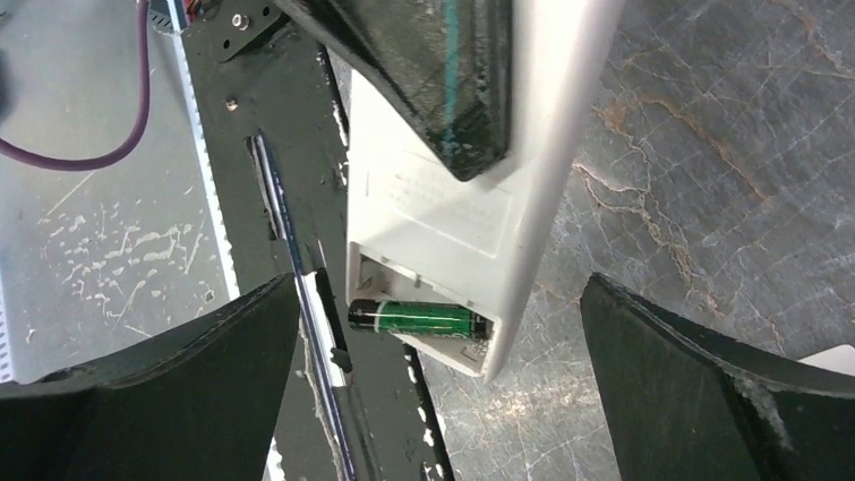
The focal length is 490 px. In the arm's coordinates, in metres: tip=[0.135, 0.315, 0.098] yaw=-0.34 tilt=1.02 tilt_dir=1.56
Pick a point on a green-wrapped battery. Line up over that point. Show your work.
Green-wrapped battery: pixel (382, 316)
Spot straight below the gripper: (439, 281)
Gap right in the image: about -0.012 m
Gap up in the image: about -0.010 m
Image right, in the arm's axes = (cos(yaw), sin(yaw)) = (cos(-0.34), sin(-0.34)) = (0.943, -0.333)
Image up, in the arm's axes = (-sin(yaw), cos(yaw)) = (0.333, 0.943)
Move = gap right * image right + gap up * image up = -0.012 * (0.943, -0.333) + (-0.010) * (0.333, 0.943) = (-0.015, -0.005) m
Target = tip + move = (0.135, 0.315) + (-0.015, -0.005) = (0.120, 0.310) m
Length of the move = sqrt((-0.015)^2 + (-0.005)^2) = 0.016 m
Lined up before the move (within 0.02 m)? 0.016 < 0.02, so yes
